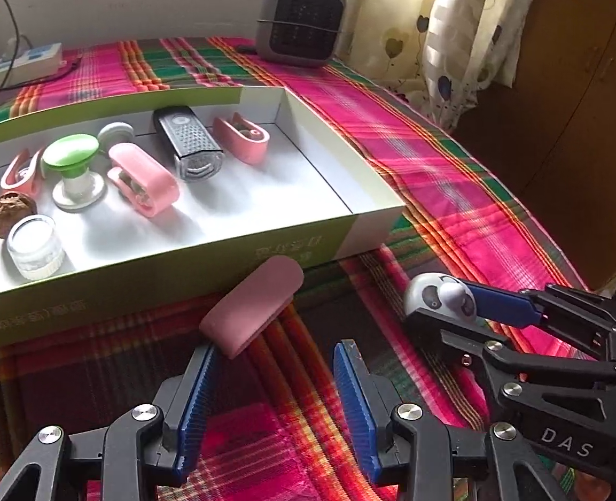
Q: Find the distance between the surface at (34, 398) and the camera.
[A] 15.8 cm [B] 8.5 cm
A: [B]
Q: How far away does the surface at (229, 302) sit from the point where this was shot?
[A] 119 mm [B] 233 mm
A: [A]
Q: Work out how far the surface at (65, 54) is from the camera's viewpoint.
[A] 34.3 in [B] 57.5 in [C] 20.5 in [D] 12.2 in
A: [D]
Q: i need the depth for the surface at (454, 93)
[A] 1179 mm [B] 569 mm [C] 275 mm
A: [B]
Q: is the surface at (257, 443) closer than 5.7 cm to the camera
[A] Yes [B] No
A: [B]
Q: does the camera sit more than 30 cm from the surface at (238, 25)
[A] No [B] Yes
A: [B]
